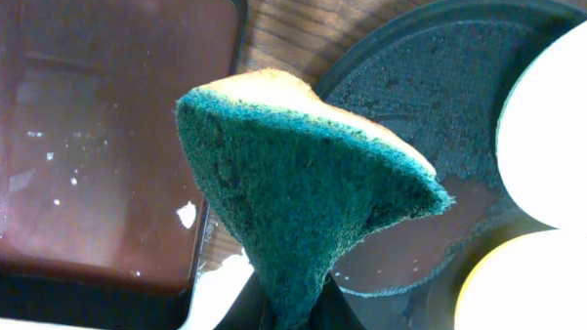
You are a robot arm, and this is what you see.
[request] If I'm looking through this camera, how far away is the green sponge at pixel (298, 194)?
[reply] 0.068 m
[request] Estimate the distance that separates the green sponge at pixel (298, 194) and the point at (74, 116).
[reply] 0.244 m
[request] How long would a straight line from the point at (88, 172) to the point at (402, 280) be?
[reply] 0.291 m
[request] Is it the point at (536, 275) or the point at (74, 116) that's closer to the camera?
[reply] The point at (74, 116)
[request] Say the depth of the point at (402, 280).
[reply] 0.301 m
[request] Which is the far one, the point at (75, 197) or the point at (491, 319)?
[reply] The point at (491, 319)
